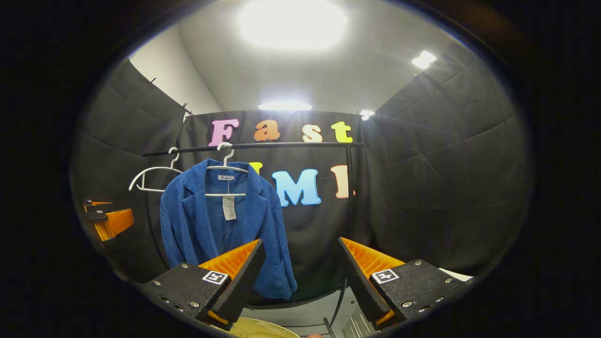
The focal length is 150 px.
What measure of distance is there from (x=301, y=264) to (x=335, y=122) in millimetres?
1425

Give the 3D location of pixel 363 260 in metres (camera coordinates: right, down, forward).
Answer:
(0.050, 0.082, 0.097)

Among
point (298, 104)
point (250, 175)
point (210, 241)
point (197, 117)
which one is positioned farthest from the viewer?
point (298, 104)

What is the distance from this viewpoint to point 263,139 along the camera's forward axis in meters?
1.210

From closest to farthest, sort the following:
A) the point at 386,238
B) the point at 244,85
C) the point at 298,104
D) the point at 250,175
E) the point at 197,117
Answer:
the point at 250,175, the point at 386,238, the point at 197,117, the point at 244,85, the point at 298,104

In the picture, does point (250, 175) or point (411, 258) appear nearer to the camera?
point (250, 175)

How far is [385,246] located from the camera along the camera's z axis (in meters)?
0.830

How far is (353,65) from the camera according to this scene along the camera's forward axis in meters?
1.708

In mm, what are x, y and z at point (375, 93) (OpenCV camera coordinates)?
(1436, -1747, 2327)

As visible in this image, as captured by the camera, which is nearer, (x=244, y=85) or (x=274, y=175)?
(x=274, y=175)

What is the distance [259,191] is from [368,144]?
1.084 m

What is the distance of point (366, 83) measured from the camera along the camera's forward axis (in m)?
2.086

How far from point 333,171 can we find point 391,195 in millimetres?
493

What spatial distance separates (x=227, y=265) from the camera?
0.286ft

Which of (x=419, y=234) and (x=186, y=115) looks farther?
(x=186, y=115)

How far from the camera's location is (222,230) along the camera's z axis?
1.383ft

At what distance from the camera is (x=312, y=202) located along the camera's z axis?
3.599ft

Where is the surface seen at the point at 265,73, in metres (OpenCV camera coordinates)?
(-0.572, -1.792, 1.910)

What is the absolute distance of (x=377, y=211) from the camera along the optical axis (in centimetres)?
97.8

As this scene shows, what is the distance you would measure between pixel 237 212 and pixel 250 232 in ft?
0.284

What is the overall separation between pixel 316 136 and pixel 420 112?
86.8cm

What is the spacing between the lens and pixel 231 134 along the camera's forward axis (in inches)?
46.49

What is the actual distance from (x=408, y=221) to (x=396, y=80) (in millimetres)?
2698
